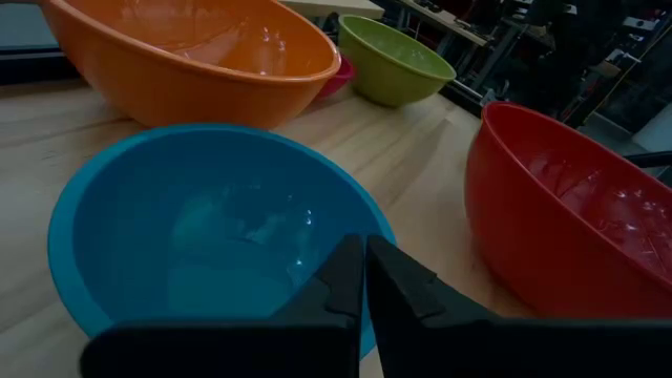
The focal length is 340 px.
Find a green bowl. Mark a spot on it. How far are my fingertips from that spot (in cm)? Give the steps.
Where the fingertips would meet: pixel (370, 251), depth ~ 11.0 cm
Green bowl: pixel (404, 72), depth ~ 44.1 cm
Ahead = object depth - fingertip depth = 44.1 - 11.0 = 33.1 cm
Right of the fingertips ~ 7.6 cm
Down from the fingertips ~ -17.4 cm
Total distance = sqrt(ahead**2 + right**2 + down**2) = sqrt(33.1**2 + 7.6**2 + (-17.4)**2) = 38.2 cm
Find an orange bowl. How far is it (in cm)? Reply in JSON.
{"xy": [175, 38], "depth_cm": 32.3}
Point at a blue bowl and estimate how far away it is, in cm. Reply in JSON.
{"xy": [206, 213], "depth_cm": 21.0}
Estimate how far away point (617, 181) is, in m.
0.369
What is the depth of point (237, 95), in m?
0.209
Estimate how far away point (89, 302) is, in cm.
10.6
